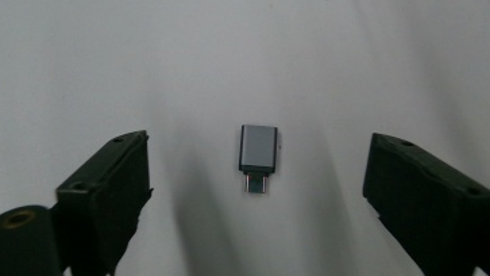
> Roughly how long would you say the adapter @ <258, 137> is? (in inches) Reply in plain English.
The actual length of the adapter @ <258, 137> is close to 1.1 inches.
> How far should the jaws open to grab the adapter @ <258, 137>? (in inches) Reply in plain English.
Side to side, the width of the adapter @ <258, 137> is about 0.5 inches.
